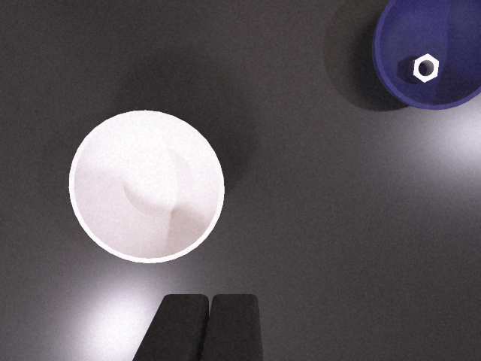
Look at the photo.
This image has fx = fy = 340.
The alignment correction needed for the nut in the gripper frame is 13.4 cm right and 10.3 cm up.
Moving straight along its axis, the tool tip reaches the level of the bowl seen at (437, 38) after 15.0 cm.
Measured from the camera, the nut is 22.8 cm away.
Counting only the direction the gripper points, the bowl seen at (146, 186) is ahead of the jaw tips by 14.5 cm.
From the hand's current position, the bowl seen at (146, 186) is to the left.
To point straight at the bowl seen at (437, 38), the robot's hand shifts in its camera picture up.
